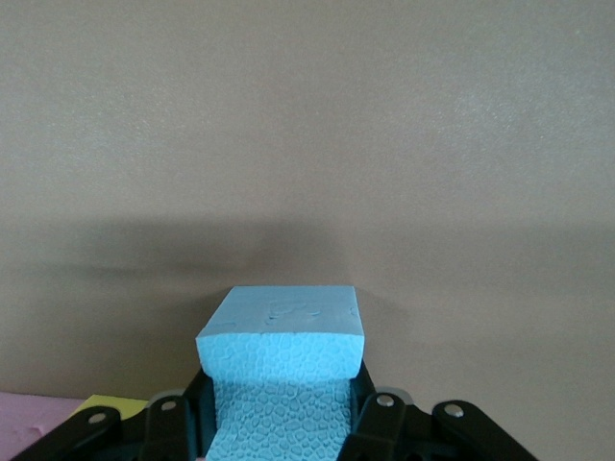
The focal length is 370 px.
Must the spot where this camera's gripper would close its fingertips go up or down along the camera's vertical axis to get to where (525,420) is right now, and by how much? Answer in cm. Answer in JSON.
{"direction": "down", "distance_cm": 3.6}

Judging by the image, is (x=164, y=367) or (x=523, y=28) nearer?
(x=523, y=28)

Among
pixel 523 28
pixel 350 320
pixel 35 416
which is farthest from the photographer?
pixel 35 416

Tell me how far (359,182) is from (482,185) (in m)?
0.06

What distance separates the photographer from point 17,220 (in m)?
0.19

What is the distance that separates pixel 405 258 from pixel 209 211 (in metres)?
0.10

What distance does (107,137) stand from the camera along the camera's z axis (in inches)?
7.10

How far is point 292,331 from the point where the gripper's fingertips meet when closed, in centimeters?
4.7

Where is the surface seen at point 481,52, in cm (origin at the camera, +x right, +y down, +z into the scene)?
(7.7, -8.1, 16.6)

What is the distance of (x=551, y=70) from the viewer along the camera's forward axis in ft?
0.54

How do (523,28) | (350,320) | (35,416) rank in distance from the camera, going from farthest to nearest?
(35,416), (523,28), (350,320)

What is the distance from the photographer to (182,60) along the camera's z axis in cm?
17.3

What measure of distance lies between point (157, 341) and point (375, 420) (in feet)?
0.43

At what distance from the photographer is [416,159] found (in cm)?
17.3

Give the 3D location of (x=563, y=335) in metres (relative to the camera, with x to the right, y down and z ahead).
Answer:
(0.124, 0.051, 0.180)

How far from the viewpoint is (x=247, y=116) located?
0.17 metres

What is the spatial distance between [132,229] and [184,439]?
4.80 inches

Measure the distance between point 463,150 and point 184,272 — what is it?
0.15 m

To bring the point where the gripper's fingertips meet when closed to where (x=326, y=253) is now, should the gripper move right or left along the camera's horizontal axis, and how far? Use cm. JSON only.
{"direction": "right", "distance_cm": 1.9}

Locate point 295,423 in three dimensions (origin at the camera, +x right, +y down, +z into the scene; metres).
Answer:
(-0.005, 0.066, 0.127)

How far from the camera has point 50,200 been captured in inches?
7.34

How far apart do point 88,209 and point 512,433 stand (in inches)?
9.58

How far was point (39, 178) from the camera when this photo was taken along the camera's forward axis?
18.5cm

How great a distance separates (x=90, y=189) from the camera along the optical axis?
0.18m

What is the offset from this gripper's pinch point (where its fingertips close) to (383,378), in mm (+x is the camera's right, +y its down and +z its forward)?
(48, 15, 25)

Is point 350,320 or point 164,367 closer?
point 350,320

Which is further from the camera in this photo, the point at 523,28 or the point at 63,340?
the point at 63,340
